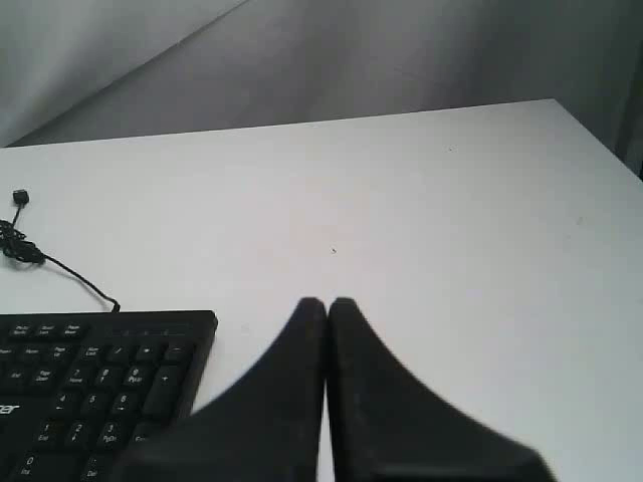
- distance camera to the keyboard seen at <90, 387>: 30.9 centimetres
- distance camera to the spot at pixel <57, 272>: 44.7 centimetres
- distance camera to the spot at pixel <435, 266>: 41.3 centimetres
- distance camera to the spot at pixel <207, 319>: 35.5 centimetres
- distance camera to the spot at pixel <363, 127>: 65.6 centimetres
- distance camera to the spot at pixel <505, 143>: 58.3 centimetres
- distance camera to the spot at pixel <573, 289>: 37.9 centimetres
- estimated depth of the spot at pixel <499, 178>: 52.1 centimetres
